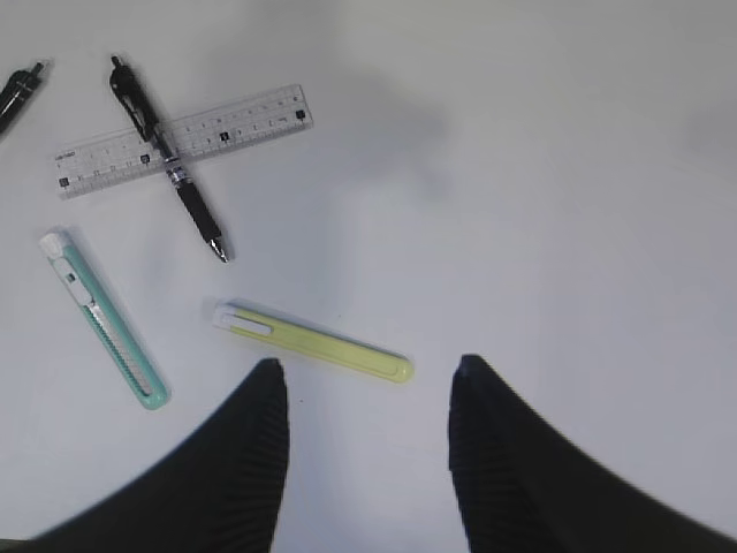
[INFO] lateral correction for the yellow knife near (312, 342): left 3.0 centimetres
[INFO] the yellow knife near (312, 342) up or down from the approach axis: down
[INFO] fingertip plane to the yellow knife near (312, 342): 19.9 centimetres
